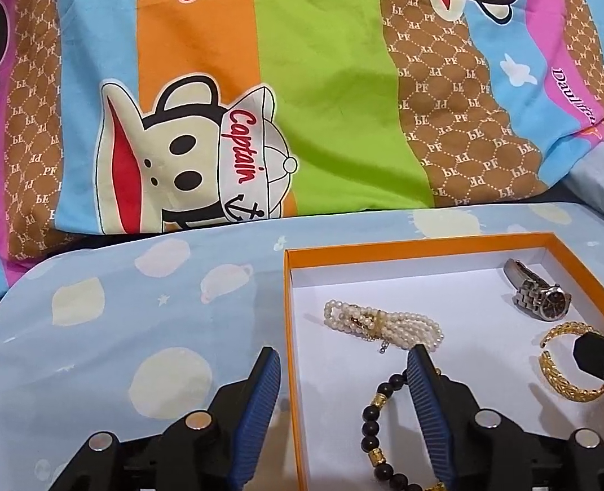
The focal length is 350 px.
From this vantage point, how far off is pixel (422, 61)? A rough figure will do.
Pixel (422, 61) sits about 0.35m away.
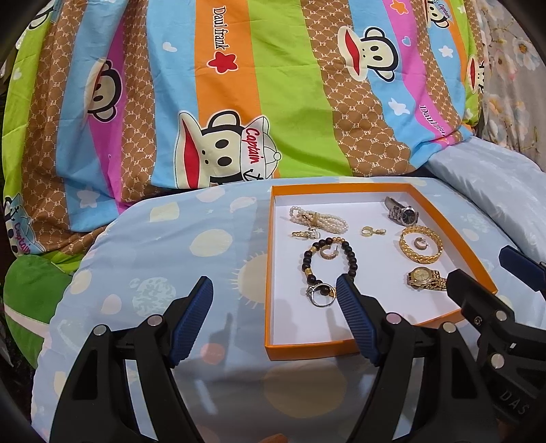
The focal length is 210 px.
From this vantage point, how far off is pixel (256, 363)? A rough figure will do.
Pixel (256, 363) sits about 0.12m away.
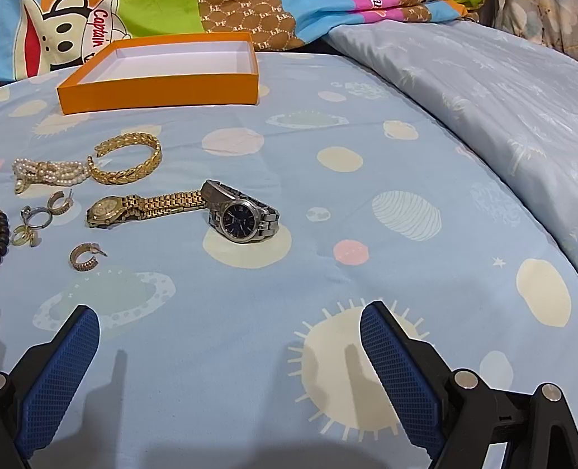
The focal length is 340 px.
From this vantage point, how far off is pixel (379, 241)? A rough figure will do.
Pixel (379, 241) sits about 0.20m away.
